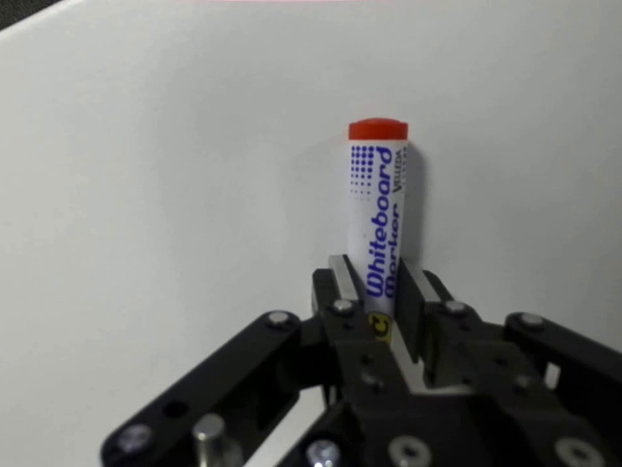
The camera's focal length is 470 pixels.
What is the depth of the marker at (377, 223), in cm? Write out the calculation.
Physical span ≈ 6.5 cm
Opposite edges: (377, 310), (378, 118)
Apparent span = √((378 - 377)² + (310 - 118)²) = 192 px
Depth = focal length · physical span / apparent span = 470 · 6.5 / 192 = 15.9 cm
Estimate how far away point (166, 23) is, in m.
0.172
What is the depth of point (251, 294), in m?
0.190
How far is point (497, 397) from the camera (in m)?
0.091
